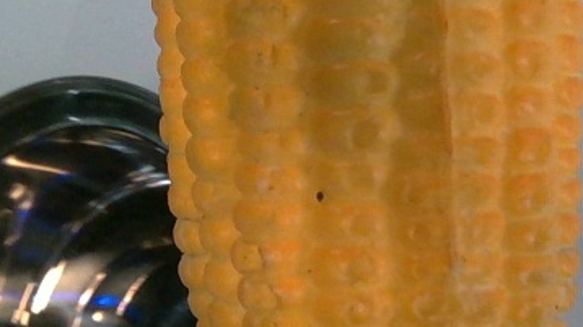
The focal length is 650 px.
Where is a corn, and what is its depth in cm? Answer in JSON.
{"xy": [370, 181], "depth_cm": 6.2}
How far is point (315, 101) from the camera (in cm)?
6.2
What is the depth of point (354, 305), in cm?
6.3
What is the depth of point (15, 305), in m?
0.334
